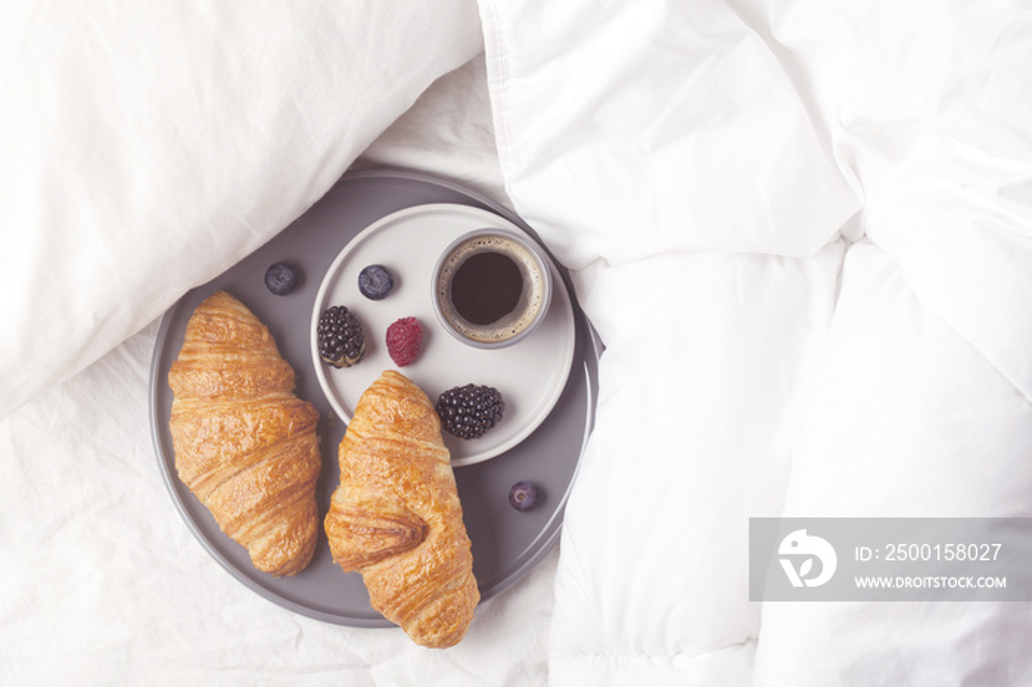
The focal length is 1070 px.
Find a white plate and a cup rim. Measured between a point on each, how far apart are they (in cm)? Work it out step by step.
White plate: at (441, 351), depth ≈ 53.9 cm
Cup rim: at (544, 283), depth ≈ 51.1 cm
Gap across the image ≈ 6.1 cm
Depth gap = 53.9 − 51.1 = 2.8 cm
Straight-line distance = √(gap across the image² + depth gap²) = √(6.1² + 2.8²) = 6.7 cm
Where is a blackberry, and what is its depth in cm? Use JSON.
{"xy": [471, 410], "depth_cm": 52.1}
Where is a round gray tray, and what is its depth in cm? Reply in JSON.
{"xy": [292, 329], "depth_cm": 54.3}
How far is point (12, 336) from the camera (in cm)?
46.8
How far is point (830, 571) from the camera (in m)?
0.451
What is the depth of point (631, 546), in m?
0.481
